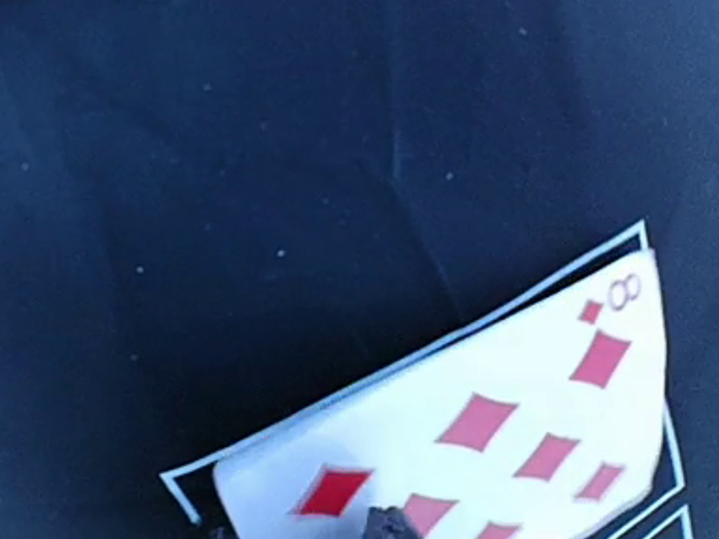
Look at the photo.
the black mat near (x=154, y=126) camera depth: 82 mm
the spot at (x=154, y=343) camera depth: 89 mm
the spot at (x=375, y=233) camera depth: 96 mm
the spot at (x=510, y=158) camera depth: 101 mm
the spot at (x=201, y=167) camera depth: 86 mm
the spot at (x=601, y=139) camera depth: 107 mm
